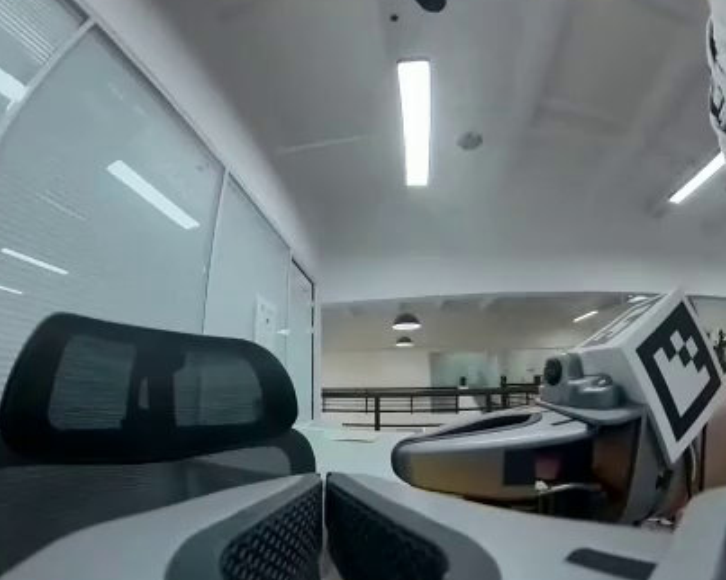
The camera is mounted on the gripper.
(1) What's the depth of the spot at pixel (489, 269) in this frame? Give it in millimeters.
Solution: Approx. 3392 millimeters.
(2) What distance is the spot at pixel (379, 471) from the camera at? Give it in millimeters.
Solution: Approx. 858 millimeters.
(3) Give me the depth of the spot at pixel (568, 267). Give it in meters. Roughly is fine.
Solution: Approx. 3.33 meters.
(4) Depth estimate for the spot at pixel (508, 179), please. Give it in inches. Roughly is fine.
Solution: Approx. 115 inches.
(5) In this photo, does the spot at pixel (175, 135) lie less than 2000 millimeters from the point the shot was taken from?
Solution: Yes.
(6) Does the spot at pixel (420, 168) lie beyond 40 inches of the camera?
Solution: Yes.
